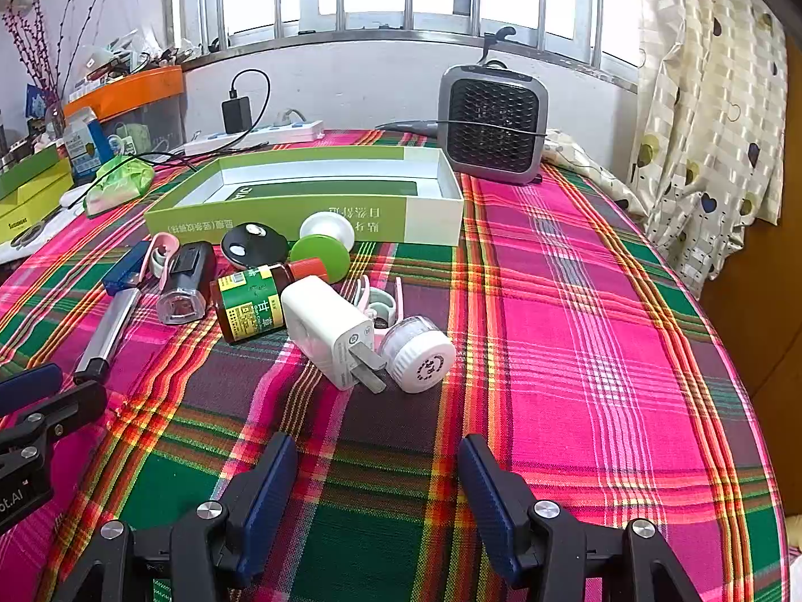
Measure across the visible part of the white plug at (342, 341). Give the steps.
Actual size ≈ 5.7 cm
Endpoints: (288, 286), (385, 385)
Size in pixels = √((385 − 288)² + (385 − 286)²) = 139 px
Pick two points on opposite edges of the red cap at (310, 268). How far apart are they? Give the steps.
Actual size ≈ 1.8 cm
Endpoints: (288, 267), (326, 270)
Size in pixels = √((326 − 288)² + (270 − 267)²) = 38 px
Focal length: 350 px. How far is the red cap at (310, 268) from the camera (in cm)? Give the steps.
Distance = focal length × actual size / size in pixels = 350 × 1.8 / 38 = 16.6 cm
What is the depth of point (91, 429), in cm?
12.6
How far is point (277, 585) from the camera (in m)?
0.090
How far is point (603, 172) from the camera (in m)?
0.424
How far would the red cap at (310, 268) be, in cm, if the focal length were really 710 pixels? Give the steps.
Distance = focal length × actual size / size in pixels = 710 × 1.8 / 38 = 33.6 cm
